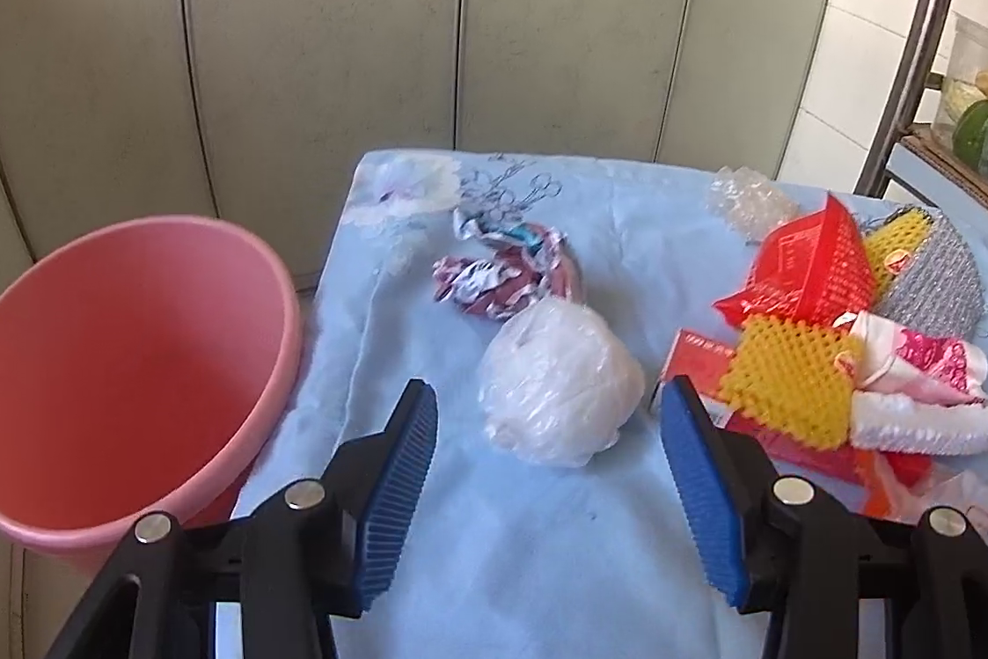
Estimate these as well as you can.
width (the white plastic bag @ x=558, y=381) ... 6 centimetres
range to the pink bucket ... 29 centimetres
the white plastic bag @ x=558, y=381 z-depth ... 18 centimetres
